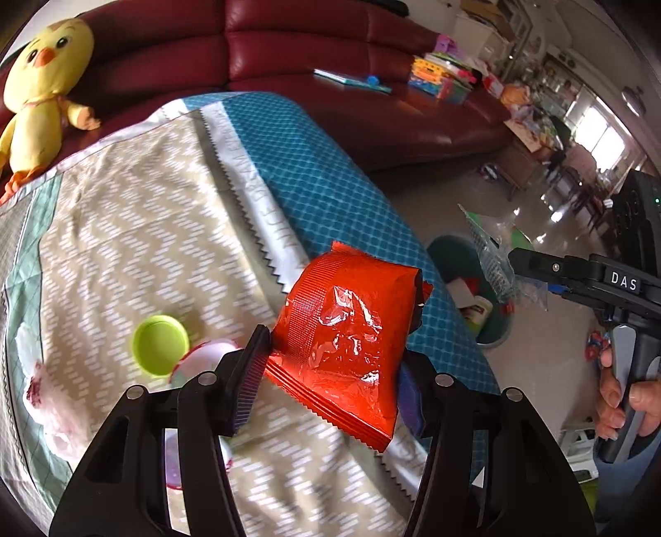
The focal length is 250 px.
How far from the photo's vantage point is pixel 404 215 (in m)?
1.094

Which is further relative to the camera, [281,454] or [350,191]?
[350,191]

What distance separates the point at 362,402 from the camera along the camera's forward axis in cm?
8.5

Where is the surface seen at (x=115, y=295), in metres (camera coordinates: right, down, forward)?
(-0.211, 0.027, 0.195)

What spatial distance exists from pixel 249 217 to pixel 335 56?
109.7cm

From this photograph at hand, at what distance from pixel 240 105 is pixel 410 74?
1287 mm

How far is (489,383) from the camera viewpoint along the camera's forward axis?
227 mm

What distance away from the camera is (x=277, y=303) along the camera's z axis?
0.761 feet

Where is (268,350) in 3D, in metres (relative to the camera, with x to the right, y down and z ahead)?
(-0.024, 0.035, 0.105)

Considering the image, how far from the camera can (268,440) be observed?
0.550 feet

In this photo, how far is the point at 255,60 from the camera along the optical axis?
2.308 ft

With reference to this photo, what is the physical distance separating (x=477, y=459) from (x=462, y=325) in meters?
0.161

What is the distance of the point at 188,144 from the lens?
31.5cm

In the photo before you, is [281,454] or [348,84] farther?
[348,84]

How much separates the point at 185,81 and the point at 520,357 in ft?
5.648

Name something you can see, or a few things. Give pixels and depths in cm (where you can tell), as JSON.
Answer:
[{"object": "red foil wrapper", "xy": [347, 331], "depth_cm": 9.0}, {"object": "green bottle cap", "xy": [159, 345], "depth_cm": 18.5}, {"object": "teal trash bin", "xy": [444, 252], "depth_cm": 47.3}, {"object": "red sofa", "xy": [331, 54], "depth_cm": 84.3}, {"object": "crumpled stained tissue", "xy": [46, 397]}, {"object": "clothed table", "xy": [136, 231], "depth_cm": 23.6}]

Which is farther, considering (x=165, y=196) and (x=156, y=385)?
(x=165, y=196)

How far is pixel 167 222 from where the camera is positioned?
25.3cm
